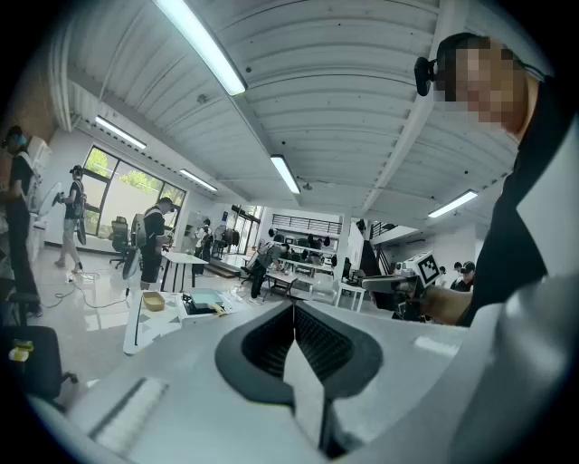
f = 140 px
For this photo, is the spot at (230, 297) or the spot at (368, 216) closer to the camera?
=> The spot at (230, 297)
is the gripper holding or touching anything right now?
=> nothing that i can see
What depth does the camera see the spot at (402, 214) at? A rough figure will do. Say it as you would aloud.
=> Three hundred twenty-four centimetres
Depth estimate for the point at (207, 298), please. A rough figure will do. Say it as you would aloud.
=> Sixty-nine centimetres
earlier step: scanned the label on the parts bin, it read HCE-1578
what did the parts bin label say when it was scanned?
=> HCE-1578
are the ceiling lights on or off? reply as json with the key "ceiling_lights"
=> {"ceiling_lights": "on"}
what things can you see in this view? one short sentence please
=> a workshop-like room with several people, tables, chairs, shelves, windows, ceiling lights and a black and white marker on a device.
